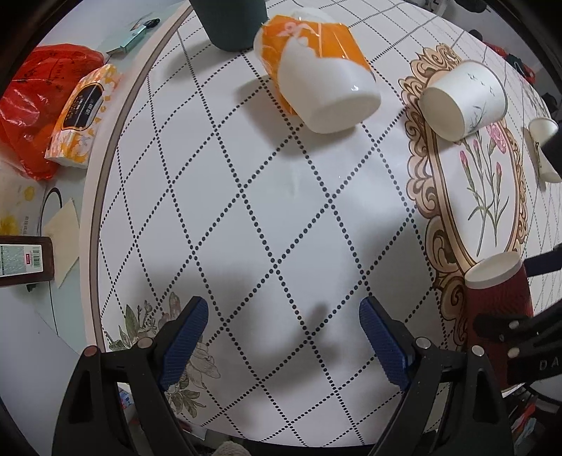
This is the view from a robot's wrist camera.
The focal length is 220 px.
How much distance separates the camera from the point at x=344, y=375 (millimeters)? Around 168 mm
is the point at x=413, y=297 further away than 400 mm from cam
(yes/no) No
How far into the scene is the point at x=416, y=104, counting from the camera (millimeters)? Around 169 mm
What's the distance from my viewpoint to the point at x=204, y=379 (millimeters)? Around 188 mm
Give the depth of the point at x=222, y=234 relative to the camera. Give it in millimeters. Around 188 mm
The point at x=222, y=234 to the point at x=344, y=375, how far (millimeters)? Around 174 mm
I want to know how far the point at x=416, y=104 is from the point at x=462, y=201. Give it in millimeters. Around 115 mm
